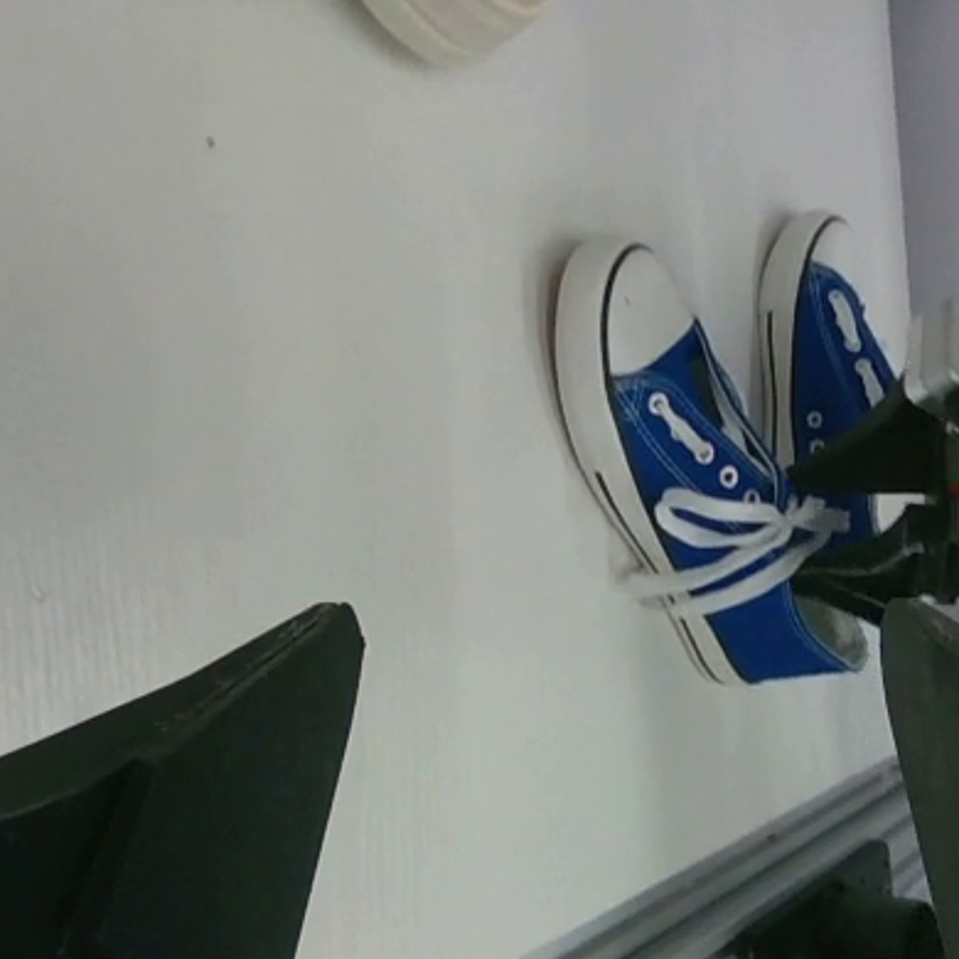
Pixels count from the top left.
Would moving the blue shoe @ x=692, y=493 left or right bring it to the horizontal centre of the image?
A) right
B) left
B
Given the location of the blue shoe @ x=692, y=493, what camera-frame translation (left/right, up/down, forward/back) would bring the white sole @ x=584, y=288 to it?
A) left: 4.8 cm / up: 9.0 cm / forward: 0.3 cm
B) right: 4.8 cm / down: 9.0 cm / forward: 0.3 cm
C) right: 4.8 cm / up: 9.0 cm / forward: 0.3 cm
D) left: 4.8 cm / down: 9.0 cm / forward: 0.3 cm
B
